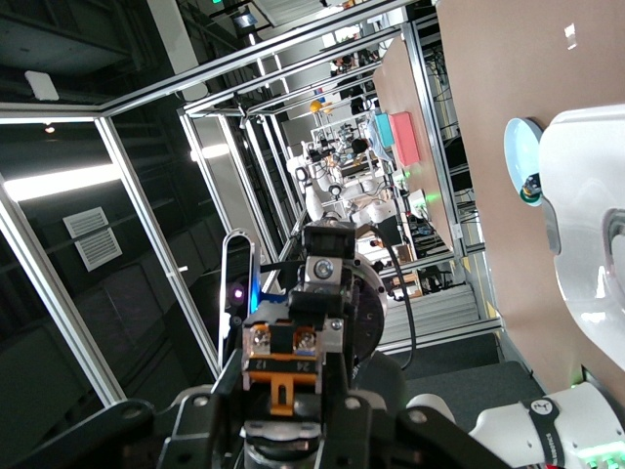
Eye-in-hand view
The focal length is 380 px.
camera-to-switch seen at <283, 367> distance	5.2 inches
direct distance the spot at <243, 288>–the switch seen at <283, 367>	5.5 inches
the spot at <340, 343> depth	6.2 inches
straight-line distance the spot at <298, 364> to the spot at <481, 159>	45.9 inches
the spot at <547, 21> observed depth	23.6 inches
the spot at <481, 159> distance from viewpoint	45.0 inches
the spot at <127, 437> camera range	4.0 inches
